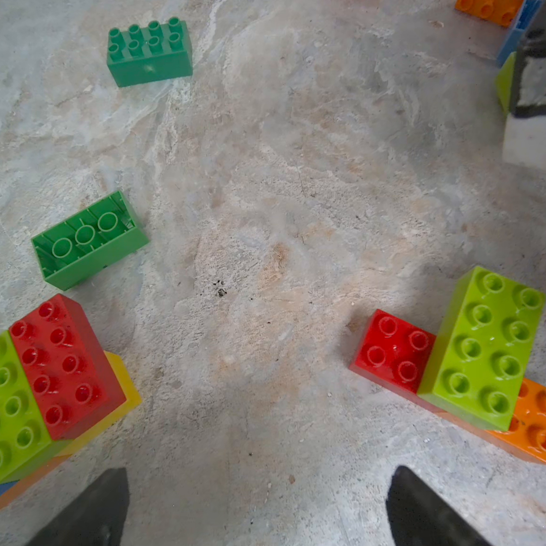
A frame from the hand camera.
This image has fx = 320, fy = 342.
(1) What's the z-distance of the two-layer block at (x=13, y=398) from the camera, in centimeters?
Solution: About 15 centimeters
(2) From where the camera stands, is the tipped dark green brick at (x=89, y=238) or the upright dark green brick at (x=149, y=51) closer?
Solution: The tipped dark green brick
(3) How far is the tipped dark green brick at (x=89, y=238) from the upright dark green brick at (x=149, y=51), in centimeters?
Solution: About 15 centimeters
